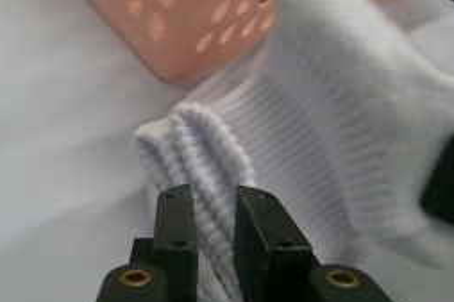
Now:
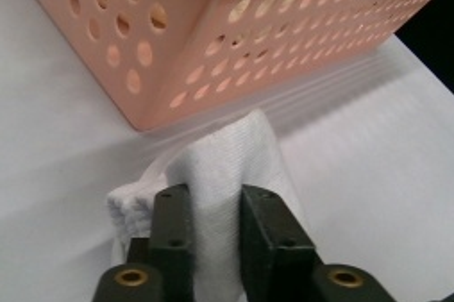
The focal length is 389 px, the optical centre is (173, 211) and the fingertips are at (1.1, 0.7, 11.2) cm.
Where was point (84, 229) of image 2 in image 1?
[117, 175]
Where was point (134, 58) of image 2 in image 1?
[157, 0]
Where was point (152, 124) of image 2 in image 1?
[178, 73]
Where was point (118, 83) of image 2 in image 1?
[141, 32]
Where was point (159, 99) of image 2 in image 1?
[184, 44]
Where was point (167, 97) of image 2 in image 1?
[192, 38]
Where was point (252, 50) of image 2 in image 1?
out of view
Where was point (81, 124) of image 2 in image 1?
[106, 77]
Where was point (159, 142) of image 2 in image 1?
[187, 91]
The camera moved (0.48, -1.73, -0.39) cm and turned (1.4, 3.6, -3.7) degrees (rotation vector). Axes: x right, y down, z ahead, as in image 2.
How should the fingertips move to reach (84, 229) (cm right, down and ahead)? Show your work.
Match in image 1: (117, 175)
Lens distortion: small
Corrected for the turn = (117, 175) rotated by (-1.4, -3.6, 3.7) degrees = (94, 180)
Parallax in y = 180 - 229 = -49 px
Pixels from centre = 180 - 211 = -31 px
Depth = (focal length * move down - pixels from centre * move ahead) / parallax = (389 * (-1.73) - (-31) * (-0.39)) / (-49) = (-672.97 - 12.09) / (-49) = -685.06 / (-49) = 14.0 cm
Right of the camera = (x - centre x) * depth / focal length = (84 - 173) * 14.0 / 389 = -3.2 cm
Down from the camera = (y - centre y) * depth / focal length = (229 - 211) * 14.0 / 389 = 0.6 cm
Offset = (right, down, depth) - fingertips = (-3.2, 0.6, 14.0) - (1.1, 0.7, 11.2) = (-4.3, -0.1, 2.8) cm
Between the fingers? no
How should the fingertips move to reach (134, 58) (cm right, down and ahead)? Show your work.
Match in image 1: (157, 0)
Lens distortion: small
Corrected for the turn = (157, 0) rotated by (-1.4, -3.6, 3.7) degrees = (146, 10)
Parallax in y = 10 - 58 = -48 px
Pixels from centre = 10 - 211 = -201 px
Depth = (focal length * move down - pixels from centre * move ahead) / parallax = (389 * (-1.73) - (-201) * (-0.39)) / (-48) = (-672.97 - 78.39) / (-48) = -751.36 / (-48) = 15.7 cm
Right of the camera = (x - centre x) * depth / focal length = (134 - 173) * 15.7 / 389 = -1.6 cm
Down from the camera = (y - centre y) * depth / focal length = (58 - 211) * 15.7 / 389 = -6.2 cm
Offset = (right, down, depth) - fingertips = (-1.6, -6.2, 15.7) - (1.1, 0.7, 11.2) = (-2.7, -6.9, 4.5) cm
Between the fingers? no
